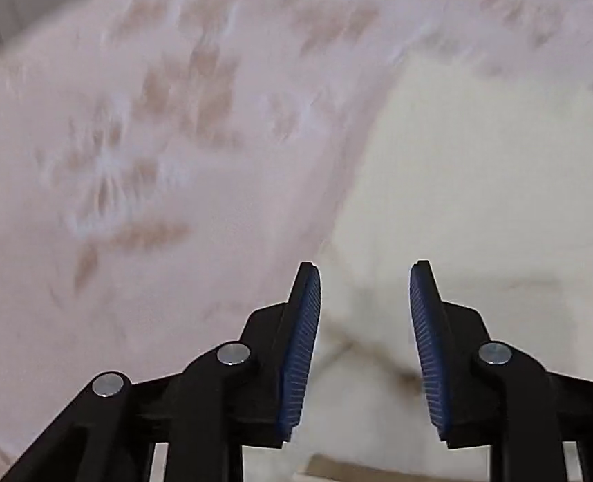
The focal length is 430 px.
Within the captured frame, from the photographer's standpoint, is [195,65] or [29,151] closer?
[29,151]

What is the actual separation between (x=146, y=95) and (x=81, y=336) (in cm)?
20.1

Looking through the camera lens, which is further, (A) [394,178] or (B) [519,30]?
(B) [519,30]

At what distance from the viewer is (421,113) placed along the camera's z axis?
0.268 meters

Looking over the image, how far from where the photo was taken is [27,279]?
0.241m

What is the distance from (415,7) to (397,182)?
0.932 feet

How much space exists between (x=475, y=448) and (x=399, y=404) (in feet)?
0.150

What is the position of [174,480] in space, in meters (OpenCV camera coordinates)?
(-0.019, 0.037, 0.056)

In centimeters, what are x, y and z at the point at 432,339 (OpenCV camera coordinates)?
(2.8, 2.2, 8.6)

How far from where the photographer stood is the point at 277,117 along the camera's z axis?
0.315 m

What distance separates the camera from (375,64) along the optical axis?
0.349 meters

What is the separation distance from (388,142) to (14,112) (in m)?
0.330

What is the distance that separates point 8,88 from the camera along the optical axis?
33.5cm

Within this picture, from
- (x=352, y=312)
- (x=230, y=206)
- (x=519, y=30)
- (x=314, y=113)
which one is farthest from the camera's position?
(x=519, y=30)

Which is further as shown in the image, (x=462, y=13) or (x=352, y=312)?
(x=462, y=13)

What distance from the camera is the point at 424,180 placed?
24.3 cm

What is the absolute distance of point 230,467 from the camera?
0.060 metres

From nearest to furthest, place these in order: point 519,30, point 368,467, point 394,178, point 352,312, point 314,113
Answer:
point 368,467 < point 352,312 < point 394,178 < point 314,113 < point 519,30

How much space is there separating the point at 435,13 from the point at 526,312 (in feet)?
1.163

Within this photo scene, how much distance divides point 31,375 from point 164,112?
21.9 centimetres

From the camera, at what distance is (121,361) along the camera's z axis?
0.724 feet

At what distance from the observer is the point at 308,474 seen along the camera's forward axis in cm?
17.5

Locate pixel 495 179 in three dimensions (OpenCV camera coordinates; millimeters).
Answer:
(123, -36, 242)
